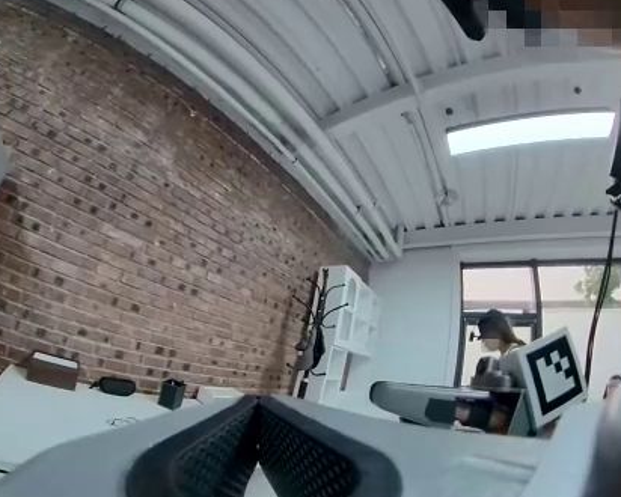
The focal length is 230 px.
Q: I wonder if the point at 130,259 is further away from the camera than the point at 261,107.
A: no
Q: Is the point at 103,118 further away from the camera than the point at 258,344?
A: no
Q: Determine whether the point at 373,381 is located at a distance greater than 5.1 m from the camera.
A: no
